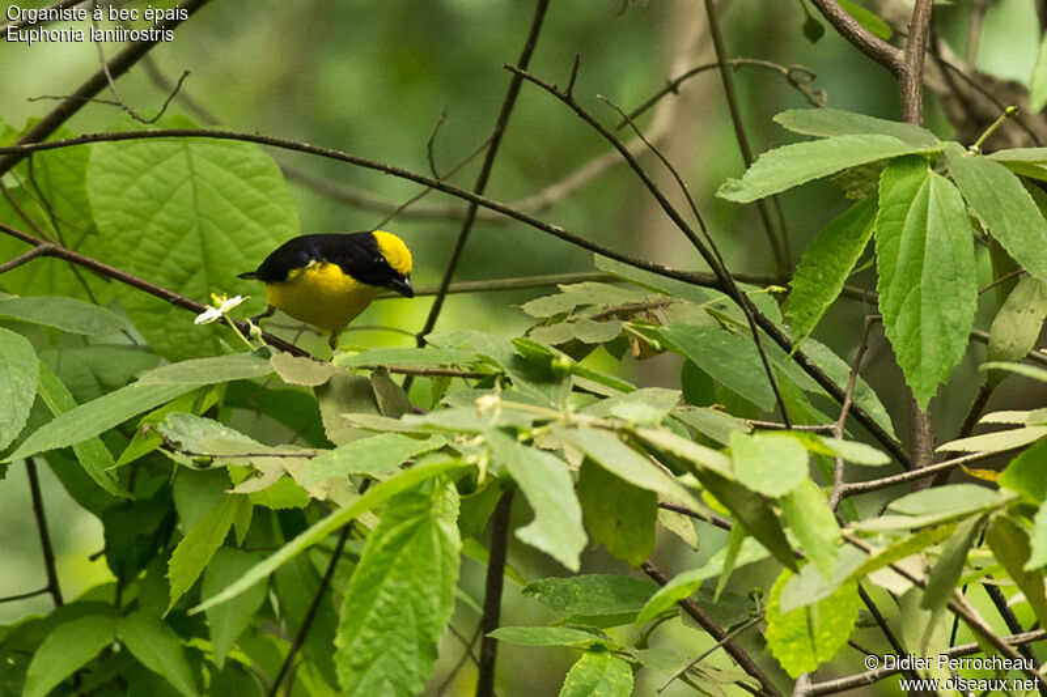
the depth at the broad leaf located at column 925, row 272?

around 38.4 in

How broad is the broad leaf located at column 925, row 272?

around 2.1 in

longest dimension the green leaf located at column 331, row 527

around 6.0 in

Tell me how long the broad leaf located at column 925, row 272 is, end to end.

around 5.6 in

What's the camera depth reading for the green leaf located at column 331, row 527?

around 33.9 in

